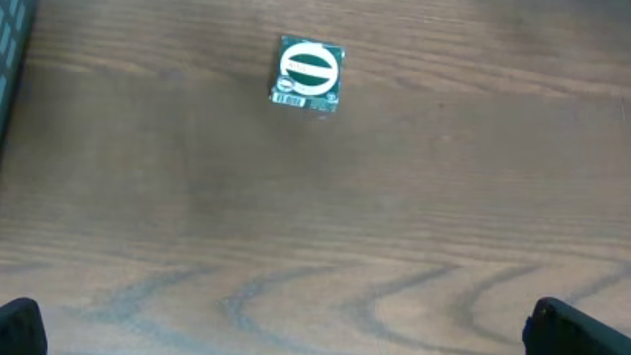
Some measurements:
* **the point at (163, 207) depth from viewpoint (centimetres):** 43.8
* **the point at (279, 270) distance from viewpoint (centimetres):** 44.3
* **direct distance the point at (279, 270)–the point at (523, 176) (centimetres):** 26.5
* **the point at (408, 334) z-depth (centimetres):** 45.0
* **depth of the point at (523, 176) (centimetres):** 51.8
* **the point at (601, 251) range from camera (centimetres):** 51.1
